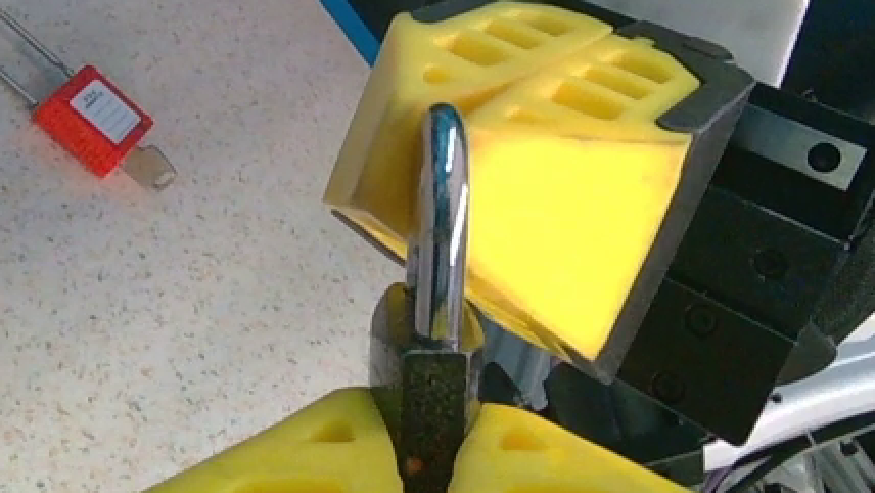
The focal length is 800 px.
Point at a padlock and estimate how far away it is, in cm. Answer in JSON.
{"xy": [88, 115], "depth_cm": 38.7}
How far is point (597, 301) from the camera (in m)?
0.108
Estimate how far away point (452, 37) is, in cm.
12.6
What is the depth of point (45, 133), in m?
0.386
